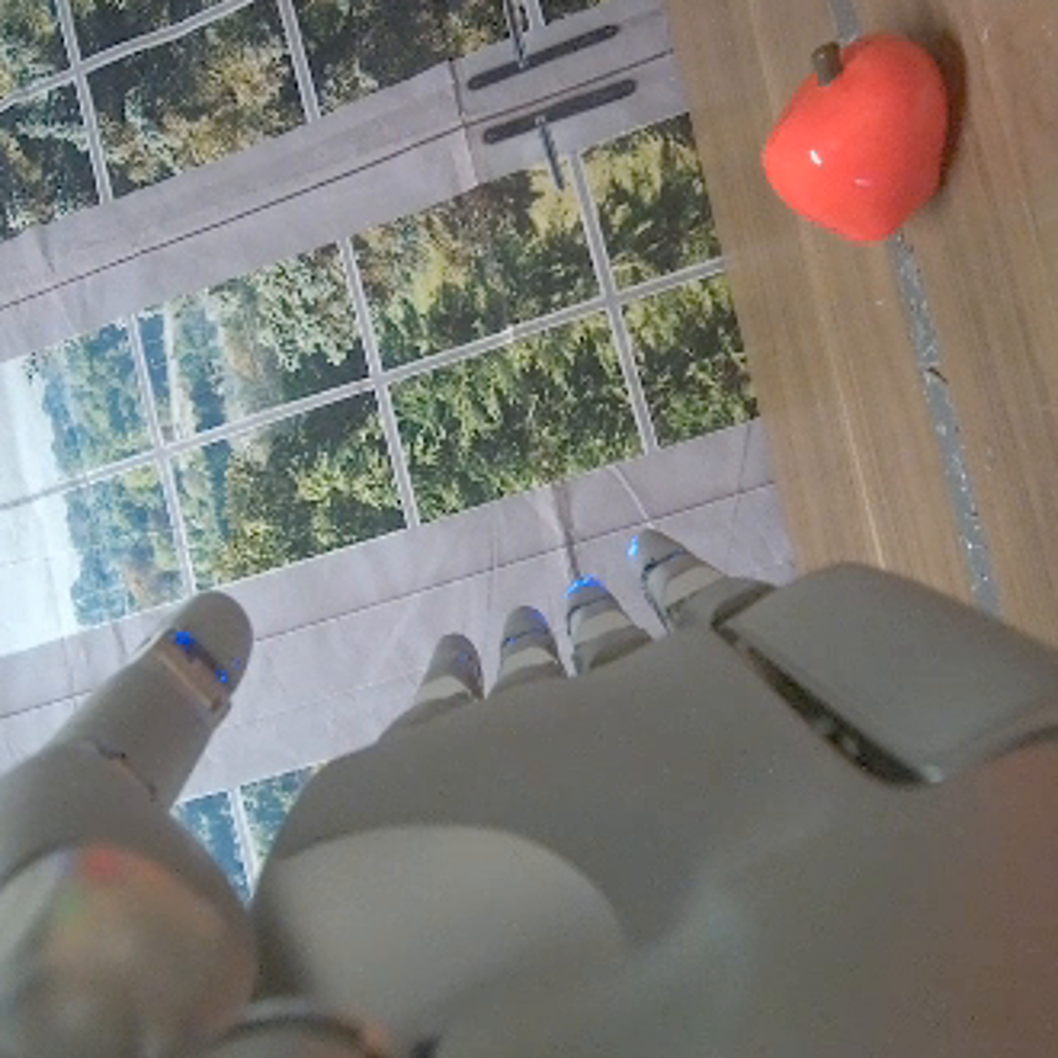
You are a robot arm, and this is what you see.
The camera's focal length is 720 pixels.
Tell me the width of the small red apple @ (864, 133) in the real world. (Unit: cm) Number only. 5.7
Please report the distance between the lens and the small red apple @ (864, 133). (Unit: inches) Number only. 9.4
